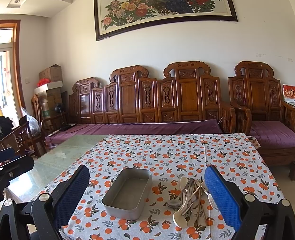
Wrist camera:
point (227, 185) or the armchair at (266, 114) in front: point (227, 185)
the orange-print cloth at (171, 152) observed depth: 30 inches
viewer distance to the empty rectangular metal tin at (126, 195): 19 inches
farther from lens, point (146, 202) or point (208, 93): point (208, 93)
